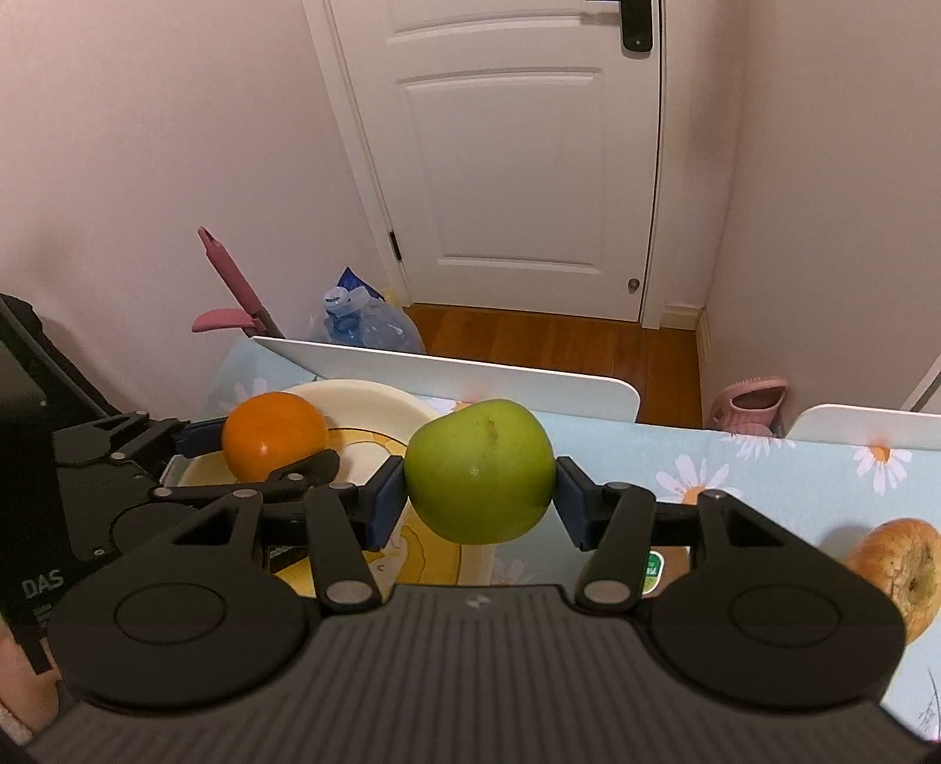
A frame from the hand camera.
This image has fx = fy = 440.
Query: The orange seen at (275, 435) doesn't move. Which way, right or left, does the green apple need to travel in the image to reach it?
Result: Left
Query: would the orange seen at (275, 435) travel farther from the camera or closer to it on its way to the green apple?
Result: Closer
Query: Do you think the green apple is too wide for the gripper fingers if they open to 0.025 m?
Result: Yep
